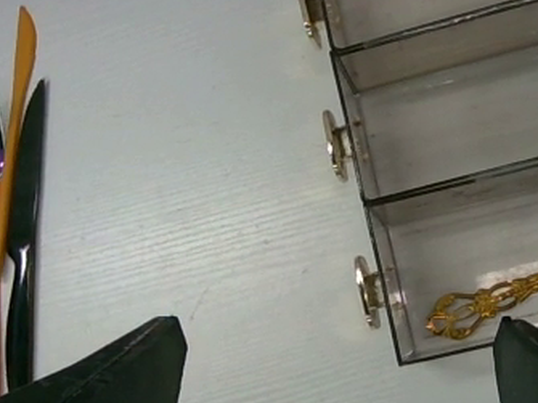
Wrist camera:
- If this image were a map with north pointing up, which of the black knife located at (24, 228) or the orange knife located at (12, 166) would lie further north? Return JSON.
- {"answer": "the orange knife"}
- In a 180-degree rotated copy of this photo, is the gripper to the left of the orange knife located at (12, 166)? Return JSON.
- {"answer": "yes"}
